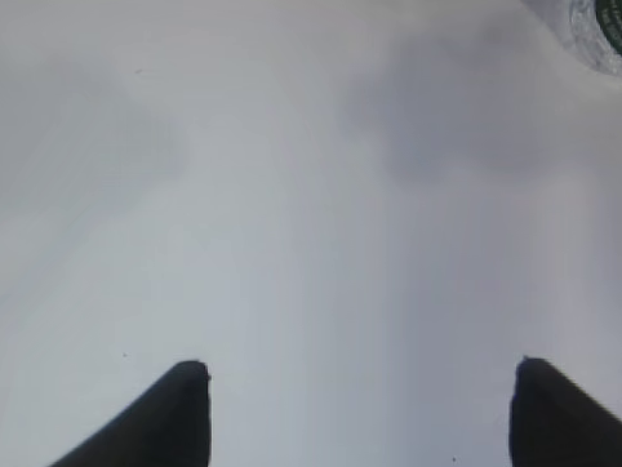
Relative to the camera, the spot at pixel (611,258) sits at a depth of 28 centimetres.
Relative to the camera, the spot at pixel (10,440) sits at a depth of 27 centimetres.
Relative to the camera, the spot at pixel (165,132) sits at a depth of 27 centimetres.
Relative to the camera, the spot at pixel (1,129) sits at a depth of 27 centimetres.
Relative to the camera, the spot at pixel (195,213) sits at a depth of 27 centimetres.
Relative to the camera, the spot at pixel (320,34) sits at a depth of 27 centimetres.
